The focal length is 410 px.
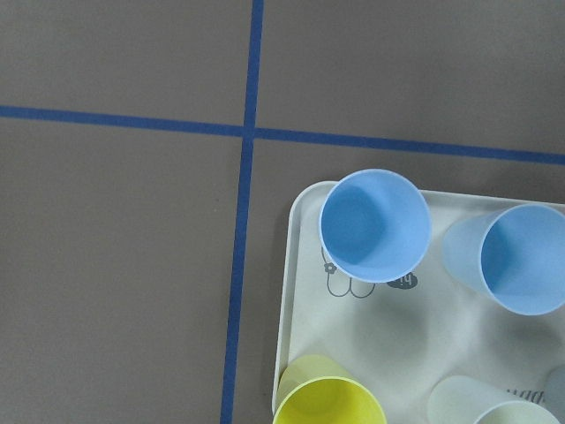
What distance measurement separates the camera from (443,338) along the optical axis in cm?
35.8

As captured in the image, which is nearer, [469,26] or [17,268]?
[17,268]

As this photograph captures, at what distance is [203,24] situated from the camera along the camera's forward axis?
0.36 m

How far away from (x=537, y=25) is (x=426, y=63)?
0.371ft

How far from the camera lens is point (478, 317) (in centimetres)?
36.0

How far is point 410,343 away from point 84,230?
0.965 ft

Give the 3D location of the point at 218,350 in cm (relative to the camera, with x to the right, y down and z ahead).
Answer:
(-5.4, 11.5, 34.6)

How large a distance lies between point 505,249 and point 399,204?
0.12 metres

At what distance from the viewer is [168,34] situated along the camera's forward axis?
1.163 ft

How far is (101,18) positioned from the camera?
0.35 metres

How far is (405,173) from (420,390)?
7.45 inches

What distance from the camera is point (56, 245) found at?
342 millimetres

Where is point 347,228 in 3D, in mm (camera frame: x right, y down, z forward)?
(56, 12, 354)

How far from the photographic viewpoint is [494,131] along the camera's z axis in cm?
37.1

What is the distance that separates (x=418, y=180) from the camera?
36.4cm

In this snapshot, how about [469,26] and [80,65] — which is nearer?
[80,65]

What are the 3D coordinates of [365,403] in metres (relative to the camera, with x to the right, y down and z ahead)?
(0.061, 0.138, 0.300)

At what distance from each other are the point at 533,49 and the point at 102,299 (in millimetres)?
443

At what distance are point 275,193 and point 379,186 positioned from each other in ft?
0.30

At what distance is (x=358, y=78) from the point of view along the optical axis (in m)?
0.36
